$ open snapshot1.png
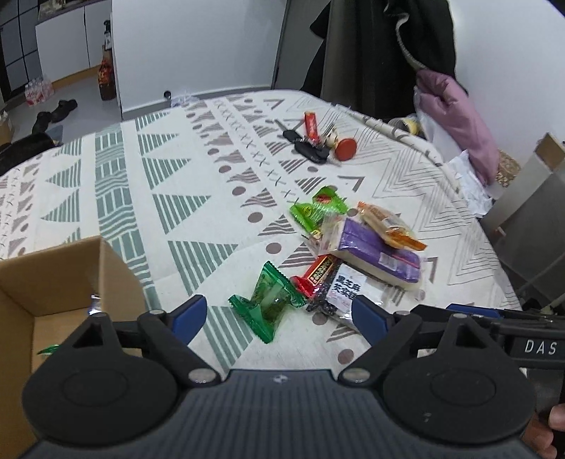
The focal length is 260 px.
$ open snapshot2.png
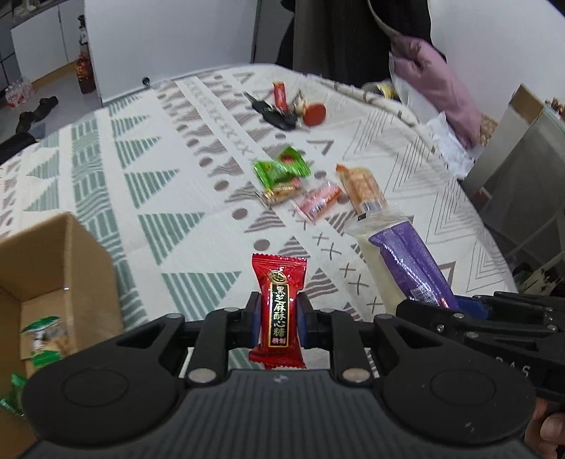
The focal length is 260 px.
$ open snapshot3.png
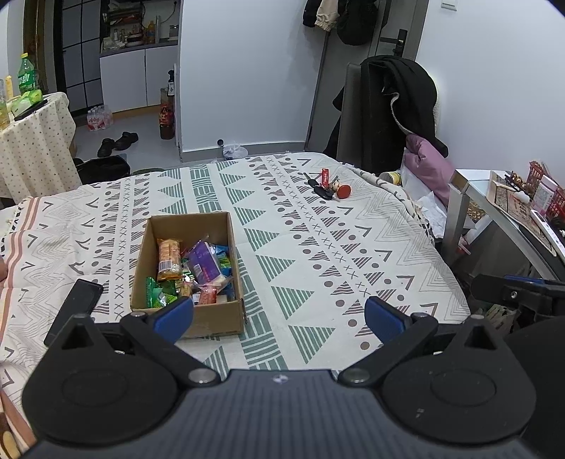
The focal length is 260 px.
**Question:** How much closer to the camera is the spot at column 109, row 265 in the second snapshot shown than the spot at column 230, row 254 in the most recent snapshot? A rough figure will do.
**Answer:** 28 centimeters.

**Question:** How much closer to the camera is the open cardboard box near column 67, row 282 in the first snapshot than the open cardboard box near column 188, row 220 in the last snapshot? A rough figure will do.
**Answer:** 29 centimeters.

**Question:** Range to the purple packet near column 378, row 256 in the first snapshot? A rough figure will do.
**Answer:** 26 centimeters.

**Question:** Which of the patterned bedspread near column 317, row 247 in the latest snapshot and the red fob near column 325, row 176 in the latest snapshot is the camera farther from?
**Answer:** The red fob.

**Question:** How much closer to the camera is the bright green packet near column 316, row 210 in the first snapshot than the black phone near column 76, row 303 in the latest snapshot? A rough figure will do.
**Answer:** 7 centimeters.

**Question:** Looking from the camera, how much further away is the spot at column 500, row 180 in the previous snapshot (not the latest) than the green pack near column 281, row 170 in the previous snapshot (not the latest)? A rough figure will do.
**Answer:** 26 centimeters.

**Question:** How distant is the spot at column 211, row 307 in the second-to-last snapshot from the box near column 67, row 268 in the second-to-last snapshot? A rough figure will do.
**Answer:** 13 centimeters.

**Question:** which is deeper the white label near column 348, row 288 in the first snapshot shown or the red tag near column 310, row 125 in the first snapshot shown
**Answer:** The red tag.

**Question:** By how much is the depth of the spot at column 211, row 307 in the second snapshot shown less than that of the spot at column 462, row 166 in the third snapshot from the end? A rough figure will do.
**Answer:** 22 centimeters.

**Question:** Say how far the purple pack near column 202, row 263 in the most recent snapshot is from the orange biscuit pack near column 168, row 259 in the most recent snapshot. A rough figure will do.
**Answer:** 6 centimeters.

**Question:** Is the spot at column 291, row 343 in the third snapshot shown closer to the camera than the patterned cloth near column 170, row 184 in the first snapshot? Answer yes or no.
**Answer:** No.

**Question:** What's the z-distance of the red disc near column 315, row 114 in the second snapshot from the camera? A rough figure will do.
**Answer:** 39 centimeters.

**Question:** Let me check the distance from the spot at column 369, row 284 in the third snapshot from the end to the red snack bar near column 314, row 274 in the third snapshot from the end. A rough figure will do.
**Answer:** 6 centimeters.

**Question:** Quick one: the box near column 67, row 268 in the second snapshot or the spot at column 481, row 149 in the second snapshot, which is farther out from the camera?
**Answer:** The spot at column 481, row 149 in the second snapshot.

